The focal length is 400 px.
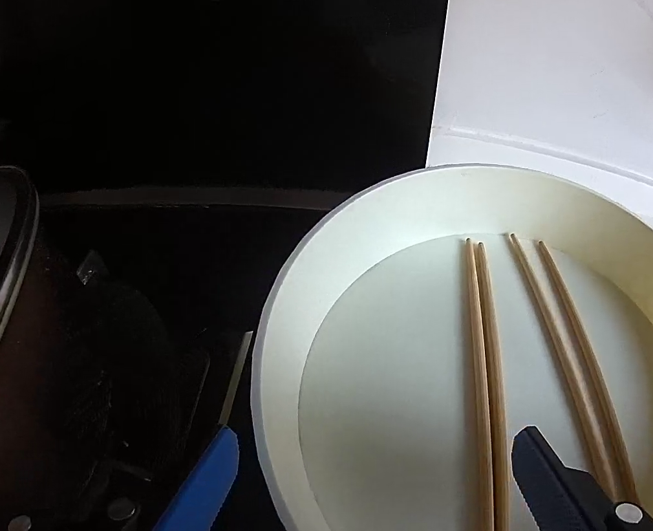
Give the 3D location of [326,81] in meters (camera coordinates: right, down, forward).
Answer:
(-0.003, -0.134, 0.269)

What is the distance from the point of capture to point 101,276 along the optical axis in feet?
0.82

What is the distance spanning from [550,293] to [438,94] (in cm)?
21.1

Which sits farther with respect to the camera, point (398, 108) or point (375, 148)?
point (375, 148)

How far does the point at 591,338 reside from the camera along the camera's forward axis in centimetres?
21.8

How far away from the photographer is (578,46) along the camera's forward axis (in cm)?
26.2

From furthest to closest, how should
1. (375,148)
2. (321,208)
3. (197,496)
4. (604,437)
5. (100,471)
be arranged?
(321,208) > (375,148) > (604,437) > (100,471) > (197,496)

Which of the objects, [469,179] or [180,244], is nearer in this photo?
[469,179]

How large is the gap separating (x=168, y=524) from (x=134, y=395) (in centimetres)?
13.1

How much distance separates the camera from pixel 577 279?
25.1 cm

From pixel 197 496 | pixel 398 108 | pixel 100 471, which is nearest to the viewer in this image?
pixel 197 496

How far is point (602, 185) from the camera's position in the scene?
0.34 meters

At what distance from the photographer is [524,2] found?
25.1cm

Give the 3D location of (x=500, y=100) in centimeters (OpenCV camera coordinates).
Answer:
(15.6, -16.1, 32.7)

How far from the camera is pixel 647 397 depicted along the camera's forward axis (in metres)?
0.18

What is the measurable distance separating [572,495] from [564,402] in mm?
153

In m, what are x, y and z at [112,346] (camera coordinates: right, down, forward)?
(-0.119, 0.040, 0.193)

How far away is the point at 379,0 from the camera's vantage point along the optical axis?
8.51 inches

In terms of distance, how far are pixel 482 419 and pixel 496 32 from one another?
12.15 inches

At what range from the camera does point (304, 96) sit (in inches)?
11.06

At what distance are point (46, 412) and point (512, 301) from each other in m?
0.27

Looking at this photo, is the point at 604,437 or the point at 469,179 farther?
the point at 469,179

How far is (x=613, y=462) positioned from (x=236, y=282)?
11.11 inches
